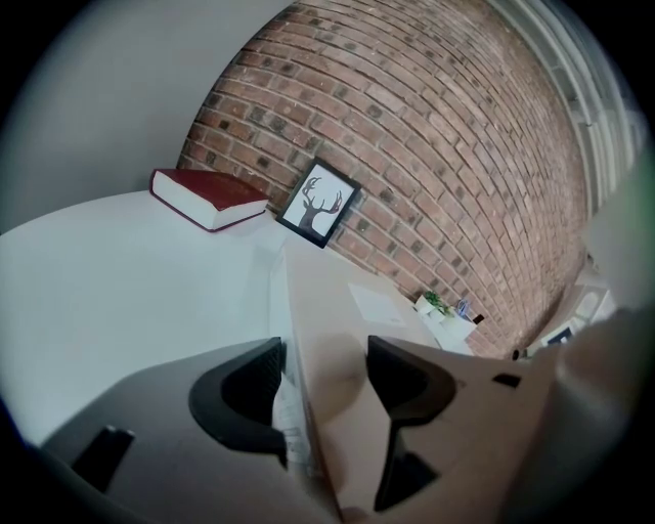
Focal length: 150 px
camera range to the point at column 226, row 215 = 0.212 metres
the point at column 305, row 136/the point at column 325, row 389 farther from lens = the point at column 305, row 136
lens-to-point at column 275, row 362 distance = 0.076 metres
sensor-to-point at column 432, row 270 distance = 0.512 metres
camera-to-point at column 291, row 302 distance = 0.104 metres
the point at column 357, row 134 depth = 0.350 metres
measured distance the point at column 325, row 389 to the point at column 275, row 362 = 0.031 metres
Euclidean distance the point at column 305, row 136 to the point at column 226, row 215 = 0.326 metres
